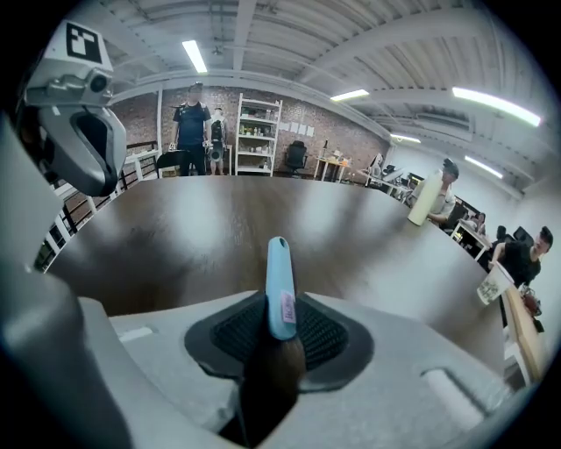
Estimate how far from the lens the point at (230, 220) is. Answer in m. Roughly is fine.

0.2 m

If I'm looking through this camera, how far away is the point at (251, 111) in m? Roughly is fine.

2.5 m

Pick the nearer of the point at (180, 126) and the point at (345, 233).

the point at (345, 233)

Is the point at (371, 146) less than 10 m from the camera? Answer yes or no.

yes

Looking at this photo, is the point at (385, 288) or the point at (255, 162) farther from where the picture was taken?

the point at (255, 162)

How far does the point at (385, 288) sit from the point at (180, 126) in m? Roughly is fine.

2.3 m

